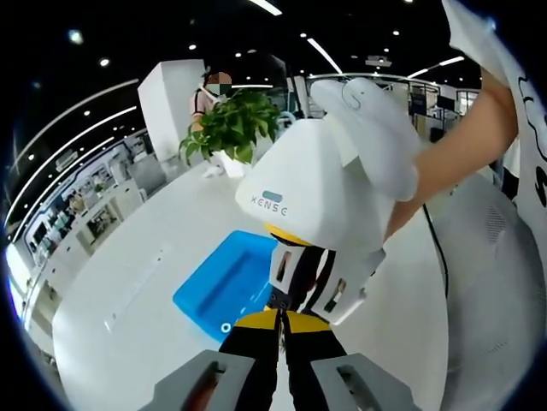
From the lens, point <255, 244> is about 31 centimeters away.
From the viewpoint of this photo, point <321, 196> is 6 centimeters away.
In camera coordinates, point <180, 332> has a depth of 22 centimeters.
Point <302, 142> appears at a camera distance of 6 centimeters.
